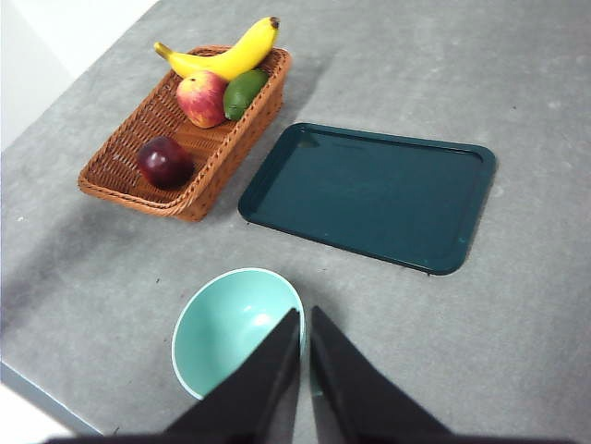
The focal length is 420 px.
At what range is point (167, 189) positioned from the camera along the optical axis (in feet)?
1.790

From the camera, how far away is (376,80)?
0.579 m

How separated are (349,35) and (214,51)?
0.700ft

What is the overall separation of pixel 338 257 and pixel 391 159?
138mm

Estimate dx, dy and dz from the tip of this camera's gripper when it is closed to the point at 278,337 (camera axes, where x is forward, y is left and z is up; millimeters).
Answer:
(-22, 7, 1)

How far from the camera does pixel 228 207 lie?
1.707 ft

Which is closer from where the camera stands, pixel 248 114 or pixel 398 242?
pixel 398 242

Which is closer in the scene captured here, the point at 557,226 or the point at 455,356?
the point at 455,356

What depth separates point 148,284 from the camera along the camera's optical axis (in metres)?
0.485

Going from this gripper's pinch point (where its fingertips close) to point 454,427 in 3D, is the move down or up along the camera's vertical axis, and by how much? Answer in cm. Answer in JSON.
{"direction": "down", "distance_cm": 12.8}

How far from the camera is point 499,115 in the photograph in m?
0.484

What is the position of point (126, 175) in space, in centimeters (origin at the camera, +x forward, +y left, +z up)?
(58.0, 24.4, 6.3)

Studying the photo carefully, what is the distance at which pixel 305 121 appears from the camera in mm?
572

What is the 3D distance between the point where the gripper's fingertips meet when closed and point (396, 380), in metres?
0.261

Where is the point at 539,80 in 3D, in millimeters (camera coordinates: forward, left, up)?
(496, -281, 166)

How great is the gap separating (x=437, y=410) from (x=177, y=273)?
1.008 feet

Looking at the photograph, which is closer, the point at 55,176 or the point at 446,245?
the point at 446,245

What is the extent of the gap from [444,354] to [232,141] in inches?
12.63

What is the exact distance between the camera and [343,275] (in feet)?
1.382

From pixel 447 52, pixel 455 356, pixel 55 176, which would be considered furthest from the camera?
pixel 55 176

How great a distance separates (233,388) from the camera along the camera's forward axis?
7.9cm

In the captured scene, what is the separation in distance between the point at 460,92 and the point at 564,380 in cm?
34.9

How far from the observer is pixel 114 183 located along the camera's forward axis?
0.568m

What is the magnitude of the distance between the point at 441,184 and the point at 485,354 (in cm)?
18.1

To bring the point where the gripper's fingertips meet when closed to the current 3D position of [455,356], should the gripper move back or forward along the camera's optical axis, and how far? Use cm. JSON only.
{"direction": "forward", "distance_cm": 22.4}

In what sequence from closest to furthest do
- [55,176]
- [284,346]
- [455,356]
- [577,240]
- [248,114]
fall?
[284,346] < [455,356] < [577,240] < [248,114] < [55,176]

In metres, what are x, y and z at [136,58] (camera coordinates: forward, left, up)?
(0.815, 0.325, 0.315)
